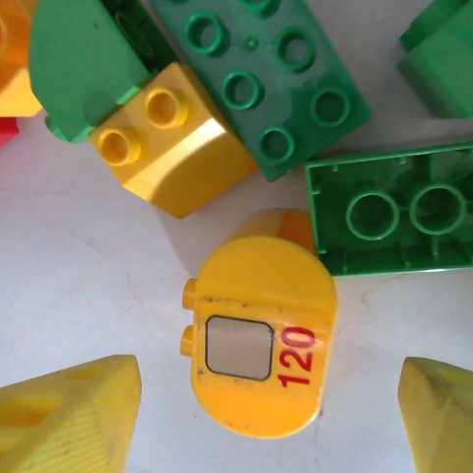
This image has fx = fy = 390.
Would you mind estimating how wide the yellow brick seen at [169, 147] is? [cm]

3.2 centimeters

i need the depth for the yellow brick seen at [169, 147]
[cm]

9.6 centimeters

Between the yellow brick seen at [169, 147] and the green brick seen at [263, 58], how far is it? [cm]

3.1 centimeters

